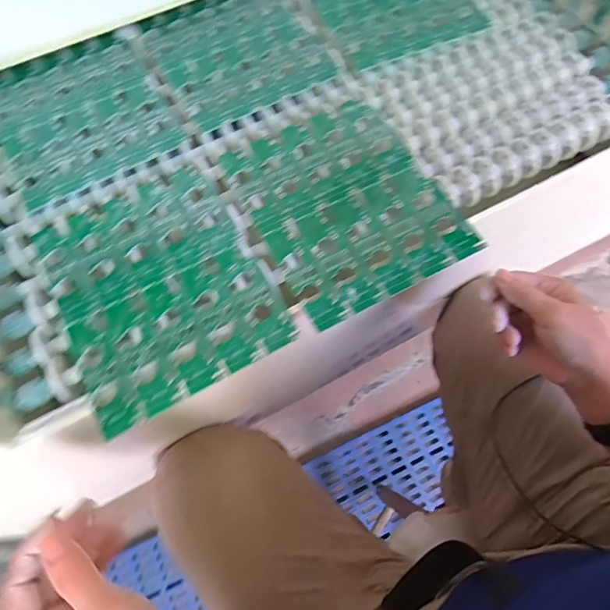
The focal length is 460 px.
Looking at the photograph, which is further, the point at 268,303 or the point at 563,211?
the point at 563,211

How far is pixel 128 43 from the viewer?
0.540m

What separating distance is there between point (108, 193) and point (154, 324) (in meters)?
0.164

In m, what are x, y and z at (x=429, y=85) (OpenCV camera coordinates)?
(0.137, -0.241, 0.502)

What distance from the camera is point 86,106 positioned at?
1.602ft

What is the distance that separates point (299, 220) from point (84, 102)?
281mm

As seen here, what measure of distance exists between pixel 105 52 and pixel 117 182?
192mm

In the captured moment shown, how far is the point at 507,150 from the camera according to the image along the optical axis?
452mm

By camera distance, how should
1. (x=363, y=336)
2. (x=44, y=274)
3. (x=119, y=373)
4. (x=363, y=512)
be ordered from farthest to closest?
(x=363, y=512) → (x=363, y=336) → (x=44, y=274) → (x=119, y=373)

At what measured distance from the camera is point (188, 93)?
1.662 ft

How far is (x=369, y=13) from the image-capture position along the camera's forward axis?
545 millimetres

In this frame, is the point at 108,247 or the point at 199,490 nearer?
the point at 108,247

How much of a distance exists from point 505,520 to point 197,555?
31.2cm

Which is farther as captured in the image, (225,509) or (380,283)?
(225,509)

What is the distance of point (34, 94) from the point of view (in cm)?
50.6

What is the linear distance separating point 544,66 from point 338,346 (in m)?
0.410

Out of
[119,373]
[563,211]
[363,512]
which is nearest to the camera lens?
[119,373]

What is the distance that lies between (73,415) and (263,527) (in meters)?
0.227

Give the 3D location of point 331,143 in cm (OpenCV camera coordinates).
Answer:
(2.6, -16.1, 45.5)

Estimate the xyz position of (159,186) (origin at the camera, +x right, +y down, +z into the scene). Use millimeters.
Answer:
(-139, -113, 438)

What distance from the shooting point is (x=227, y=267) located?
0.399m

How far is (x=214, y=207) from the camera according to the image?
0.428 metres

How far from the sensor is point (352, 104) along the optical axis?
47.7 centimetres
